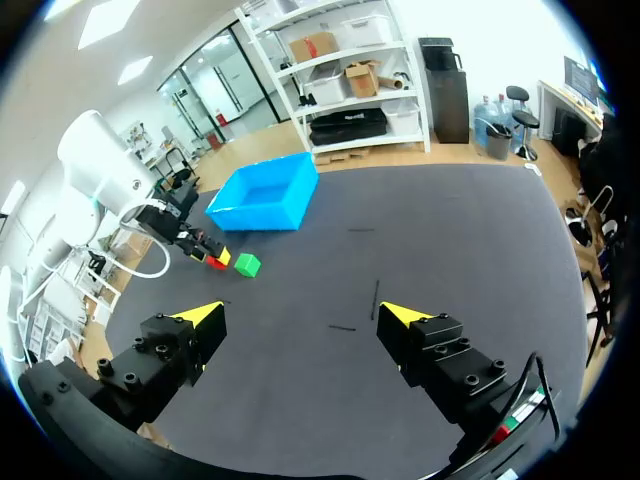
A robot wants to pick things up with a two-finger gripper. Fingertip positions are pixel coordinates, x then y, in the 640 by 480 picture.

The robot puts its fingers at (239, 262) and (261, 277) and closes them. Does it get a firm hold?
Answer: No

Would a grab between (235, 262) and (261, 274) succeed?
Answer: No

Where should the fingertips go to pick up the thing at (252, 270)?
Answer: [[244, 279], [257, 257]]

